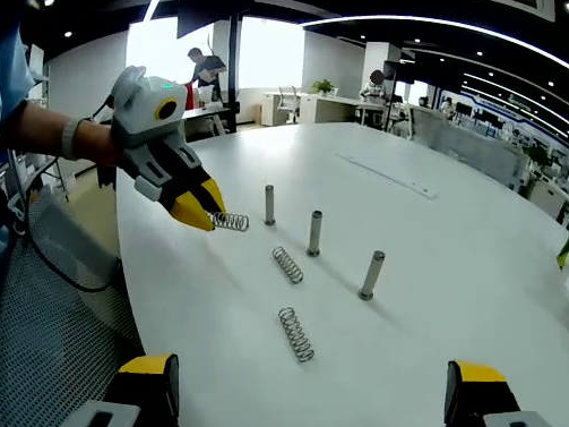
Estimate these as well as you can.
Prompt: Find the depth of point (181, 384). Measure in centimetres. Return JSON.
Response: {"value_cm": 15}

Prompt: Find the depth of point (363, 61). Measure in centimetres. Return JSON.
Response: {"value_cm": 475}

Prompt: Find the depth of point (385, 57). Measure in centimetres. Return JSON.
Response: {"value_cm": 379}

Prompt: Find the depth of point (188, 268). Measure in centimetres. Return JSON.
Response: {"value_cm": 27}

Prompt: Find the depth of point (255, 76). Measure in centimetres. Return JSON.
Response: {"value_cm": 418}

